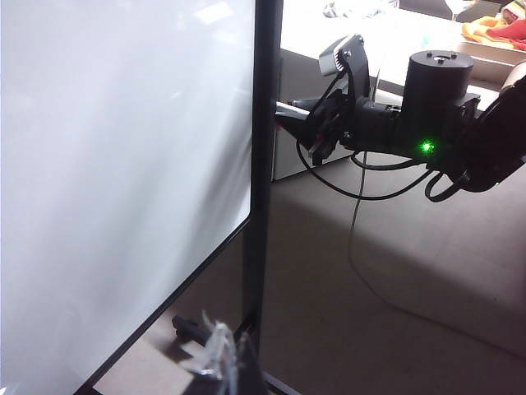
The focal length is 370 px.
> Is the whiteboard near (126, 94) sitting left or right of the fingertips?
Left.
> Along the gripper's forward direction, how far do the fingertips have left to the whiteboard?
9.5 inches.
